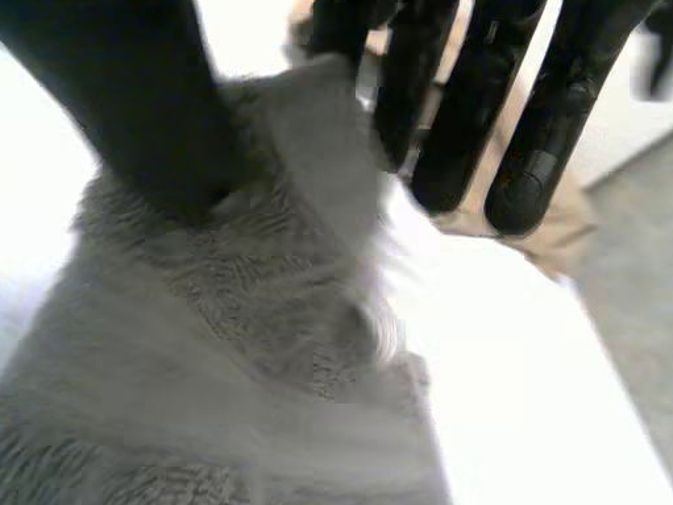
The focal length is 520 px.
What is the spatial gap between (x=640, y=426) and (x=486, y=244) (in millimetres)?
281

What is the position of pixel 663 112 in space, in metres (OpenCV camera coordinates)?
(0.501, -0.214, 0.767)

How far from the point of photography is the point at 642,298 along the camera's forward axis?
2.229 ft

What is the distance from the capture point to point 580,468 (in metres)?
0.453

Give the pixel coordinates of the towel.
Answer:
(225, 419)

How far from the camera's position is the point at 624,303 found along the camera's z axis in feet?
2.272

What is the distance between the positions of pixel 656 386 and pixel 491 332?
0.937ft

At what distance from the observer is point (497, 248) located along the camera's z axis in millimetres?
638

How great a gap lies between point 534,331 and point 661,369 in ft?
0.666

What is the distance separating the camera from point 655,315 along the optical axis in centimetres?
65.7

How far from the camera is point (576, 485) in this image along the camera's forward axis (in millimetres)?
433

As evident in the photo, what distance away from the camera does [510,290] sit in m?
0.585

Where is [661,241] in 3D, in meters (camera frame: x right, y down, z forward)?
(0.443, -0.014, 0.690)

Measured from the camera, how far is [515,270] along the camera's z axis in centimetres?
63.6
